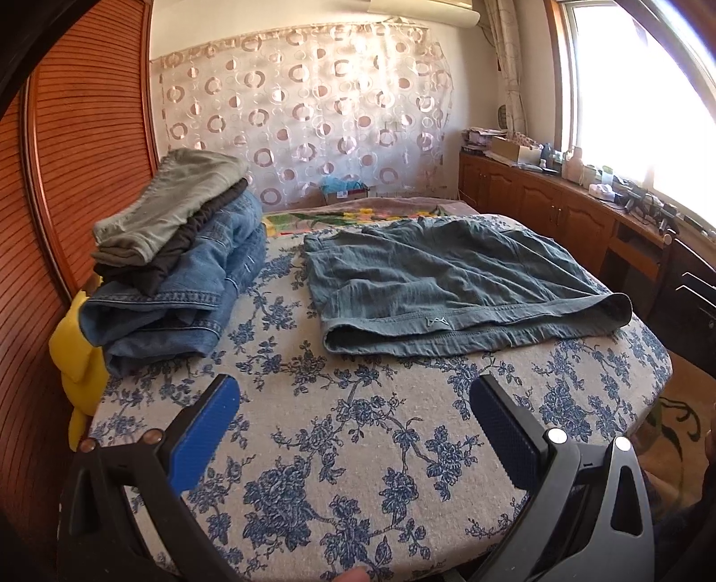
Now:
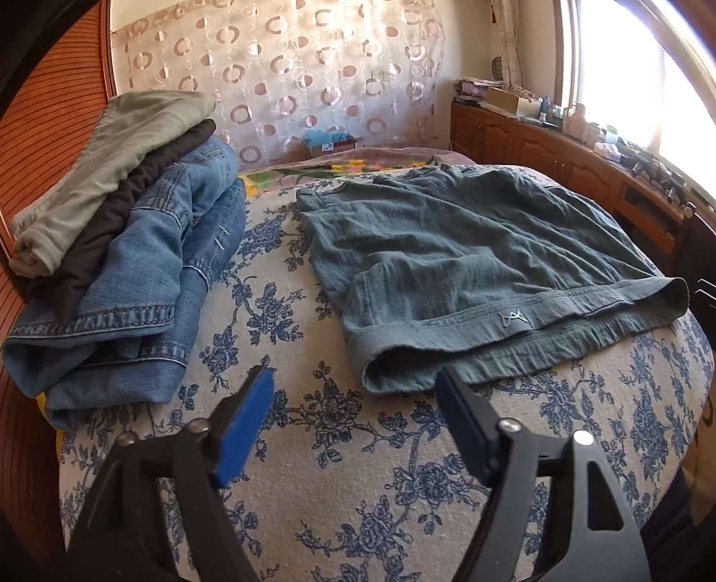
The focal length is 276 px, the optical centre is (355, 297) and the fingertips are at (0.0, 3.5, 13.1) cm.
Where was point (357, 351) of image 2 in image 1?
[323, 330]
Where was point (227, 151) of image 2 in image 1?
[255, 203]
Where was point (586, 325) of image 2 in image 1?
[504, 329]
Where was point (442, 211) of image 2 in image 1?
[405, 253]
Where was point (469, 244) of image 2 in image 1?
[420, 275]
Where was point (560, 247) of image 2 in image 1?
[498, 277]
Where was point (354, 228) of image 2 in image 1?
[339, 264]
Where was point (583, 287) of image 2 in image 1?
[511, 304]
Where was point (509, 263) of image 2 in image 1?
[446, 287]
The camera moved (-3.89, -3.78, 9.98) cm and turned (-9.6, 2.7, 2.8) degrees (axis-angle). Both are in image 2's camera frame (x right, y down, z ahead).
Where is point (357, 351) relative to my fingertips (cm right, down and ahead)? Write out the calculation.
In image 1: (323, 330)
Lens distortion: small
Corrected for the turn = (323, 330) rotated by (9.6, -2.7, -2.8) degrees = (310, 286)
Parallax in y = 286 - 351 = -65 px
Pixels from centre = 286 - 297 = -11 px
Depth = (focal length * move down - pixels from centre * move ahead) / parallax = (276 * (-3.78) - (-11) * 9.98) / (-65) = (-1043.28 - (-109.78)) / (-65) = -933.5 / (-65) = 14.4 cm
Right of the camera = (x - centre x) * depth / focal length = (357 - 355) * 14.4 / 276 = 0.1 cm
Down from the camera = (y - centre y) * depth / focal length = (351 - 297) * 14.4 / 276 = 2.8 cm
From the fingertips = (right, down, depth) - fingertips = (0.1, 2.8, 14.4) - (0.0, 3.5, 13.1) = (0.1, -0.7, 1.3) cm
Between the fingers? maybe
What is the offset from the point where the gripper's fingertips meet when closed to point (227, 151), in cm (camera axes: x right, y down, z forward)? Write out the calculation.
In image 1: (255, 203)
Lens distortion: too large to triangulate
Depth by eye: about 24.4 cm
Right of the camera: about -13.9 cm
Down from the camera: about -15.7 cm
From the fingertips = (right, down, depth) - fingertips = (-13.9, -15.7, 24.4) - (0.0, 3.5, 13.1) = (-13.9, -19.2, 11.3) cm
Between the fingers? no
